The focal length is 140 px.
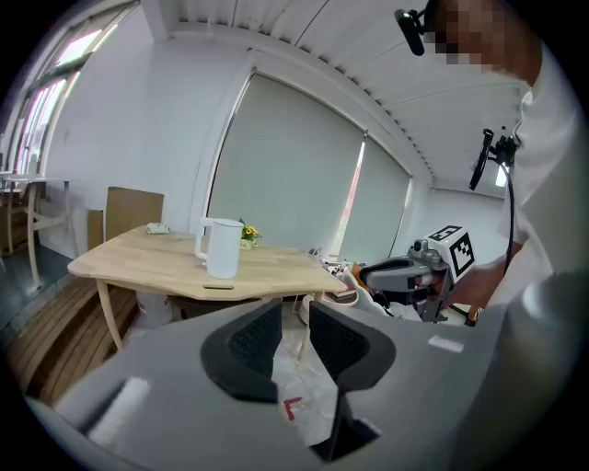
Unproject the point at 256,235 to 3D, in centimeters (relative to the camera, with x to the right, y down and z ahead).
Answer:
(-27.9, 2.1, 99.8)

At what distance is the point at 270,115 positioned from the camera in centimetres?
121.9

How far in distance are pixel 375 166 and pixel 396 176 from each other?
30.24 inches

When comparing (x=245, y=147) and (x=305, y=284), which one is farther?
(x=245, y=147)

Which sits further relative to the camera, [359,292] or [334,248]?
[334,248]

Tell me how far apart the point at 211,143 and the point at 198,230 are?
0.904 m

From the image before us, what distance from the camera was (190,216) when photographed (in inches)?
39.36

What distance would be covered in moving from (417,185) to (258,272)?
384.6 cm

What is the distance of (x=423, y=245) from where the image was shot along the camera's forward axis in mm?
199

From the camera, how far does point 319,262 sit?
1.712 metres

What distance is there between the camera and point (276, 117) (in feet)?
4.106

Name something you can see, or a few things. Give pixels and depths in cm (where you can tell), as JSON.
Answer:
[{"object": "table", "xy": [138, 263]}, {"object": "kettle", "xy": [223, 247], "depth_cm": 53.0}]

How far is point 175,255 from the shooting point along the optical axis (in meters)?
0.587

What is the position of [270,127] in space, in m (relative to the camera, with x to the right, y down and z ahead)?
(-0.257, -1.128, 1.255)

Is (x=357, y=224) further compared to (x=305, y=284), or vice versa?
(x=357, y=224)

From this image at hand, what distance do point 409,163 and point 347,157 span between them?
6.062 feet

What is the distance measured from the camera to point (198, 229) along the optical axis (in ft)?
1.630

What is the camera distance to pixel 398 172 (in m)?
2.368
